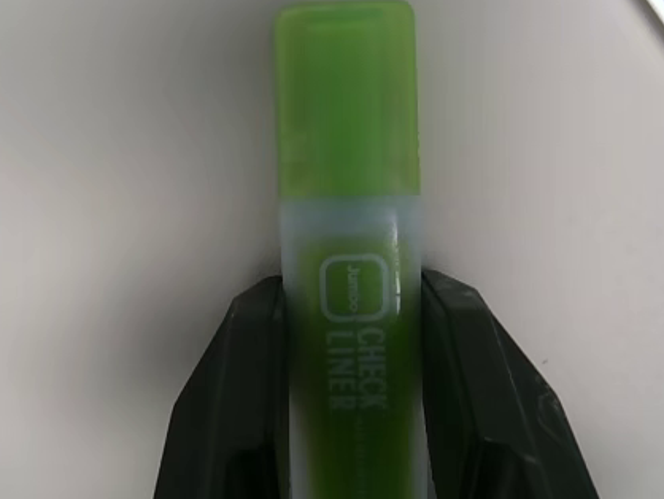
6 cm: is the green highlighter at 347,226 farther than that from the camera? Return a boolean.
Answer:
True
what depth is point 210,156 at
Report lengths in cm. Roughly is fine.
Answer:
About 12 cm.
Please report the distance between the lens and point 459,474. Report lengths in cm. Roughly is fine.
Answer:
About 8 cm.
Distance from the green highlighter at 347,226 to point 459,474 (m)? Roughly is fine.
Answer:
About 0.04 m.
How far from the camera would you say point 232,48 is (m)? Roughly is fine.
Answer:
About 0.12 m.
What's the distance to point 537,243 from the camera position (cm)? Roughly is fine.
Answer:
About 12 cm.
